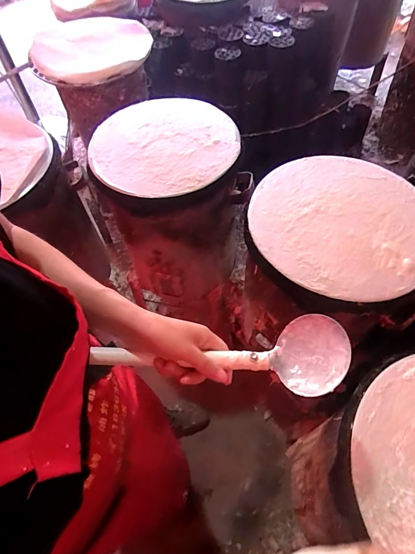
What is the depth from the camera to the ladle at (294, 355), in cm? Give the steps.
Opposite edges: (89, 355), (350, 355)
Real span across the view ≈ 31.2 cm
Span in the image = 350 − 89 = 261 px
Focal length ≈ 340 px
Distance = focal length × real span / span in the image = 340 × 31.2 / 261 = 40.6 cm
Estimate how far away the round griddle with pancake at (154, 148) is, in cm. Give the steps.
Opposite edges: (87, 153), (240, 143)
Real span across the view ≈ 38.8 cm
Span in the image = √((240 − 87)² + (153 − 143)²) = 153 px
Distance = focal length × real span / span in the image = 340 × 38.8 / 153 = 86.2 cm
